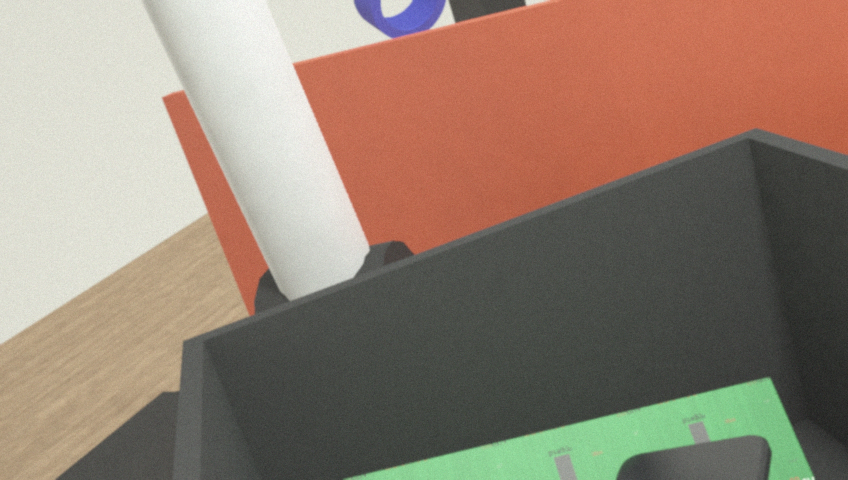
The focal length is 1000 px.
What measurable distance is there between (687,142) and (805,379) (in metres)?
0.292

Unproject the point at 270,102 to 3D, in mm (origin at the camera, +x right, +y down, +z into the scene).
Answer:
(-112, -100, 729)

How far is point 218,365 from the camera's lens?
62.4 cm

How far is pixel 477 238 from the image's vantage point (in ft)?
2.088

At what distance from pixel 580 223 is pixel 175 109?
27.83 inches

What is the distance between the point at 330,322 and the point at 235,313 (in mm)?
3706

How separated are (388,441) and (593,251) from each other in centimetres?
18.4

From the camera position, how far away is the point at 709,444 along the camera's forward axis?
47.7cm

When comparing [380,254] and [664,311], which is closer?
[664,311]

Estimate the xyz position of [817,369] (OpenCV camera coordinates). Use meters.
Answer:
(0.267, 0.088, 0.680)

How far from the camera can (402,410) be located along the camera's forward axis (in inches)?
25.86

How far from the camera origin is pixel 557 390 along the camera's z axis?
26.62 inches

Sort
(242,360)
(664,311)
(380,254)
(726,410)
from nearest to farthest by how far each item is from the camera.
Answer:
(726,410)
(242,360)
(664,311)
(380,254)

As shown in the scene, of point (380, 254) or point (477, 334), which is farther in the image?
point (380, 254)

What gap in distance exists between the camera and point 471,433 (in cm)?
67.2

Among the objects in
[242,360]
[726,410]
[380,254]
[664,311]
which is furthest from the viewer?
[380,254]

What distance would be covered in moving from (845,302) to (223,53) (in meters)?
0.442

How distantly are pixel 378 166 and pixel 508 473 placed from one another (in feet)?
2.113

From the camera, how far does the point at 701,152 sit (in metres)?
0.657

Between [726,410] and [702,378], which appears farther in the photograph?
[702,378]

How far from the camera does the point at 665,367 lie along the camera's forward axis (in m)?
0.688

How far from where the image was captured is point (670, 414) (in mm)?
515

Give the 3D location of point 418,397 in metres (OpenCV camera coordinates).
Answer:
(-0.004, 0.103, 0.657)
